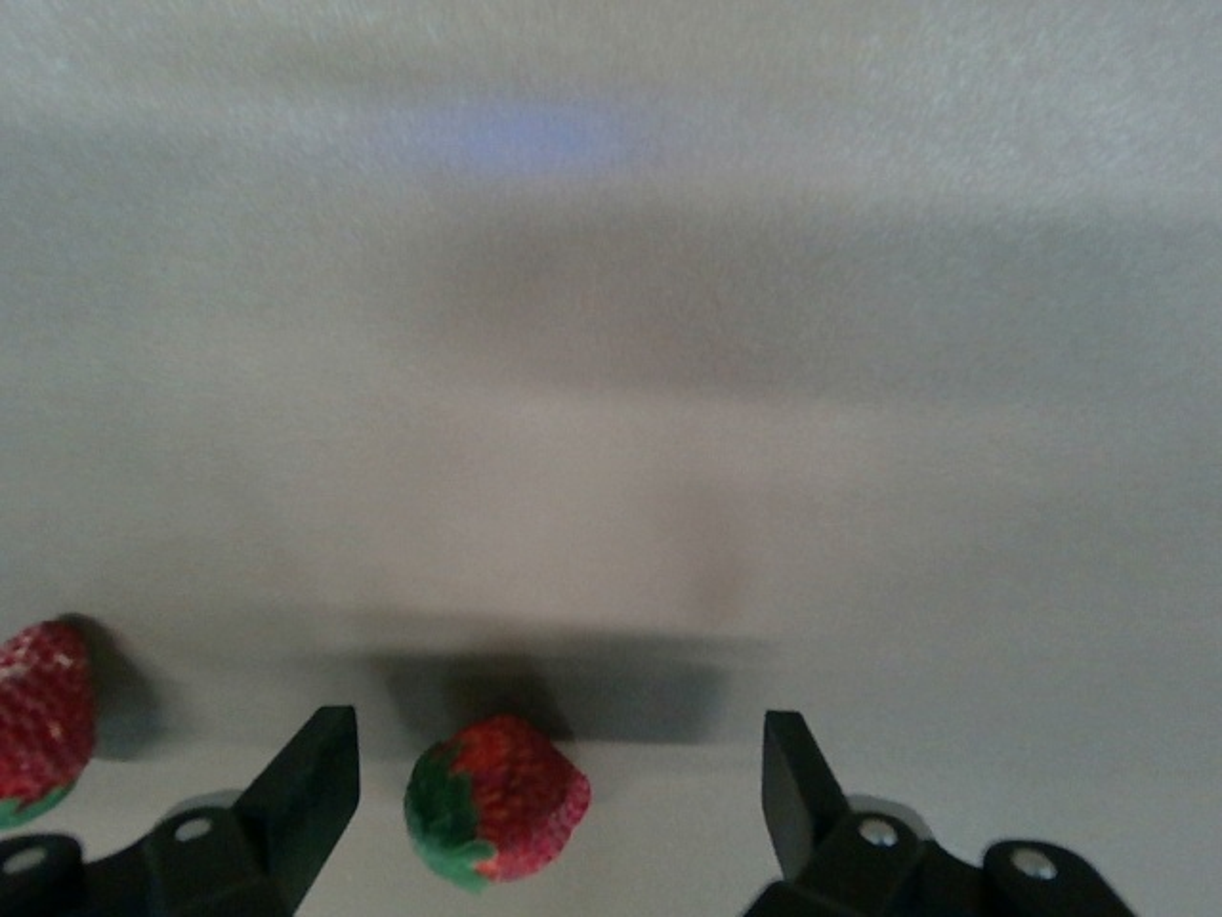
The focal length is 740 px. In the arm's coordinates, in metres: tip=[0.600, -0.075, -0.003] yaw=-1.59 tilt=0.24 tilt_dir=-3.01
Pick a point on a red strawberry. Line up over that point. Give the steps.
Red strawberry: at (44, 660)
Spot straight below the gripper: (567, 730)
Error right in the image: about -0.100 m
Error up in the image: about 0.029 m
Image right, in the arm's axes = (cos(yaw), sin(yaw)) = (cos(-1.59), sin(-1.59)) = (-0.019, -1.000)
Image up, in the arm's axes = (-sin(yaw), cos(yaw)) = (1.000, -0.019)
Move = error right * image right + error up * image up = -0.100 * (-0.019, -1.000) + 0.029 * (1.000, -0.019) = (0.031, 0.099) m
Goal = tip + move = (0.600, -0.075) + (0.031, 0.099) = (0.631, 0.024) m
Distance to move = sqrt(0.031^2 + 0.099^2) = 0.104 m
Lined up before moving (within 0.02 m)? 0.104 >= 0.02, so no
